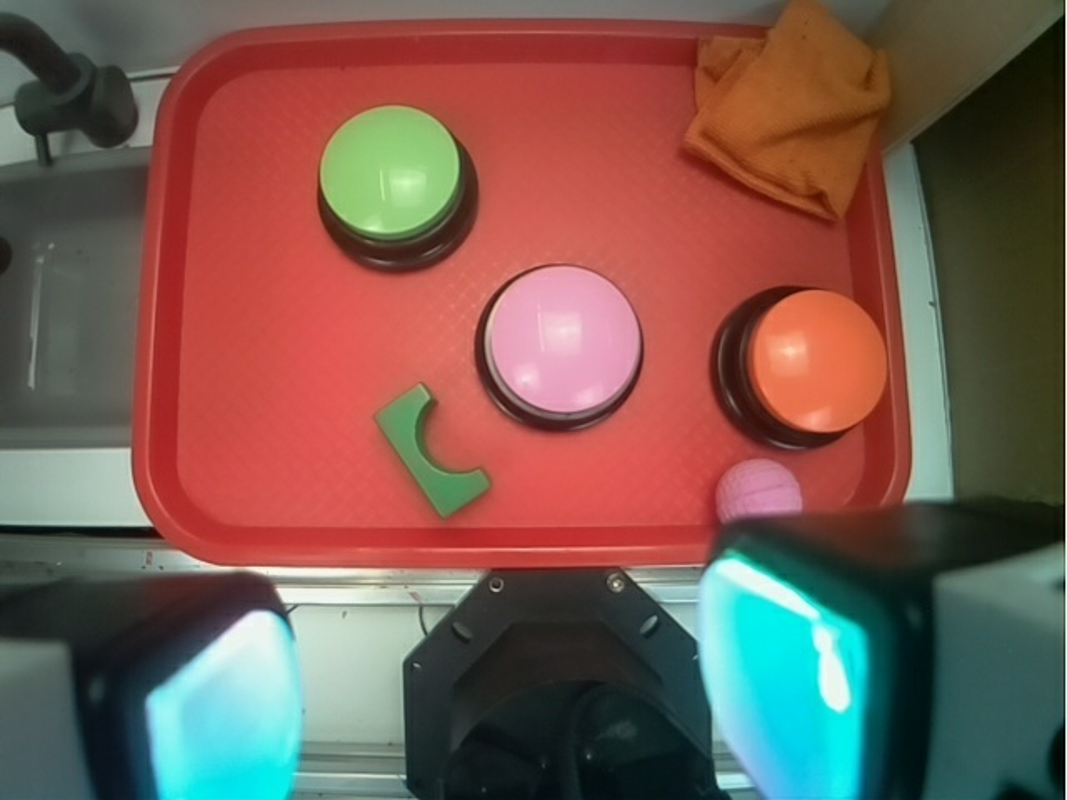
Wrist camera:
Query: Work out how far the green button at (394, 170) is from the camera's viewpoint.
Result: Around 0.265 metres.
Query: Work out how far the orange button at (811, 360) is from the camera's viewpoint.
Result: Around 0.261 metres.
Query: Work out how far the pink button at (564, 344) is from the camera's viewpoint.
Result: Around 0.259 metres.
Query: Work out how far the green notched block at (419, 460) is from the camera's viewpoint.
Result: Around 0.268 metres.
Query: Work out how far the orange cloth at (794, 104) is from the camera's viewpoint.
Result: Around 0.275 metres.
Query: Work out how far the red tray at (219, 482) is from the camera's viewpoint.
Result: Around 0.285 metres.
